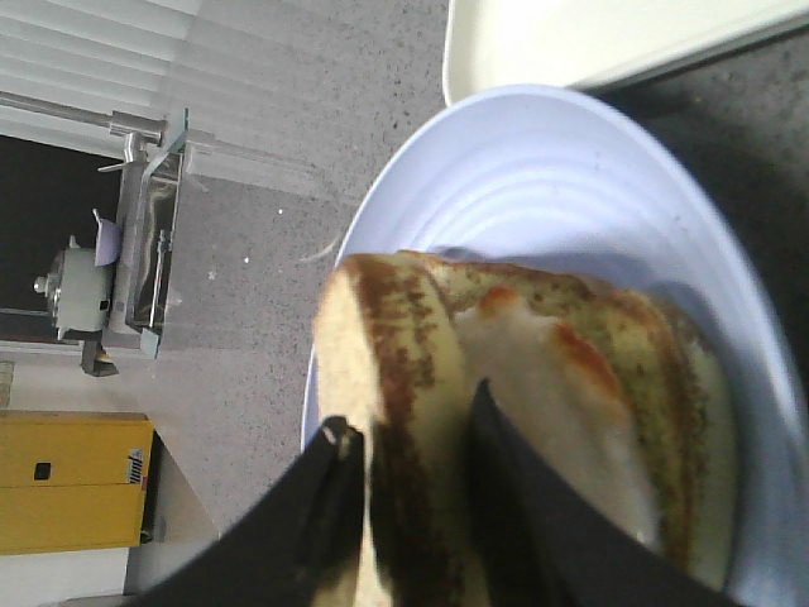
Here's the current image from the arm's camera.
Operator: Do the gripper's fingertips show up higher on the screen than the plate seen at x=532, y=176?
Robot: No.
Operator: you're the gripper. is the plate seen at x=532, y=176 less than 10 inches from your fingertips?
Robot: Yes.
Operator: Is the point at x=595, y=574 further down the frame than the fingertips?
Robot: Yes.
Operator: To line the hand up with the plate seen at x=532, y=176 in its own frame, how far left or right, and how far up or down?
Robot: 1.5 inches right / 1.4 inches up.
